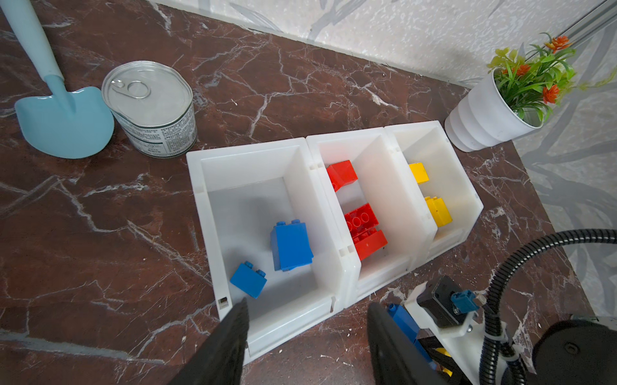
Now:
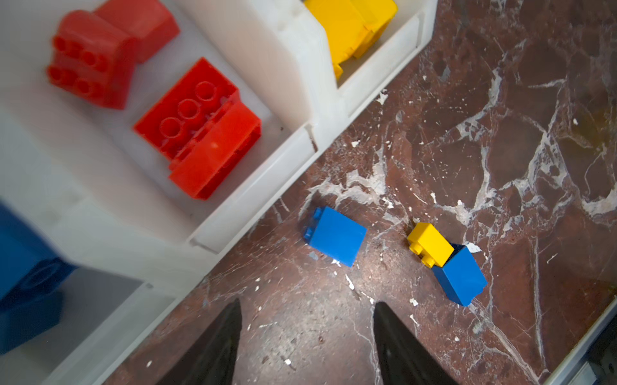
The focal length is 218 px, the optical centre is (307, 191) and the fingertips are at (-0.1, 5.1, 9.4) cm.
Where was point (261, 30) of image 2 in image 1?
[413, 216]
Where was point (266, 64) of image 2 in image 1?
[402, 224]
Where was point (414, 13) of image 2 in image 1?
[461, 227]
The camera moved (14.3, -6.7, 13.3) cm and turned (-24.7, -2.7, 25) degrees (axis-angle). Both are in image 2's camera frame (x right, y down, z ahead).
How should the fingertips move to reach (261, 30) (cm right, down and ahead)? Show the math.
Match in image 1: (413, 216)
Lens distortion: small
Without the rotation = (413, 216) rotated by (24.7, 2.7, -25) degrees = (415, 65)
Shift in x = 415 - 261 = 154 px
Pixels from centre = 415 - 307 = 108 px
Depth = (focal length * move right - pixels from centre * move ahead) / shift = (218 * 14.3 - 108 * 13.3) / 154 = (3117.4 - 1436.4) / 154 = 1681 / 154 = 10.9 cm
Right of the camera ~ -2.3 cm
Down from the camera ~ -7.6 cm
Offset = (right, down, depth) - fingertips = (-2.3, -7.6, 10.9) - (-0.1, 5.1, 9.4) = (-2.2, -12.7, 1.5) cm
Between the fingers? no
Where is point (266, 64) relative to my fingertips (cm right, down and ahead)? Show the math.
Match in image 1: (402, 224)
Lens distortion: small
Without the rotation = (402, 224) rotated by (24.7, 2.7, -25) degrees = (406, 80)
Shift in x = 406 - 266 = 140 px
Pixels from centre = 406 - 307 = 99 px
Depth = (focal length * move right - pixels from centre * move ahead) / shift = (218 * 14.3 - 99 * 13.3) / 140 = (3117.4 - 1316.7) / 140 = 1800.7 / 140 = 12.9 cm
Right of the camera ~ -2.5 cm
Down from the camera ~ -7.0 cm
Offset = (right, down, depth) - fingertips = (-2.5, -7.0, 12.9) - (-0.1, 5.1, 9.4) = (-2.4, -12.1, 3.5) cm
Between the fingers? no
